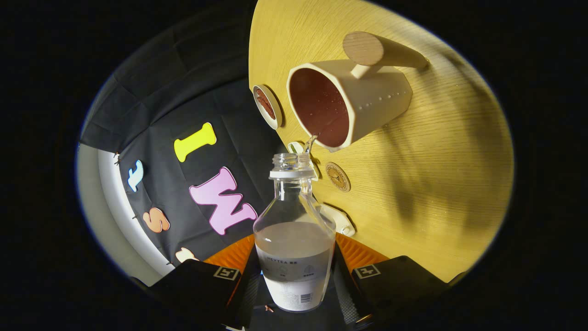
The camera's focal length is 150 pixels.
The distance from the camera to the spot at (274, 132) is 0.800 meters.
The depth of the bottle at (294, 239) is 0.090 meters.
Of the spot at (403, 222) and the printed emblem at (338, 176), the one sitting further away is the printed emblem at (338, 176).
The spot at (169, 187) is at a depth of 0.672 meters.
